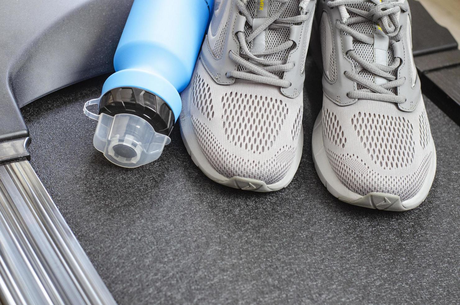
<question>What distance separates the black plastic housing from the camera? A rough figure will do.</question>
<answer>42 centimetres</answer>
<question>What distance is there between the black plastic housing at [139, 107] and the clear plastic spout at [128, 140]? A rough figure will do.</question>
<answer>3 centimetres</answer>
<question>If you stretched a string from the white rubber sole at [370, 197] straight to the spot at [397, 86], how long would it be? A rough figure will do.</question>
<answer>11 centimetres</answer>
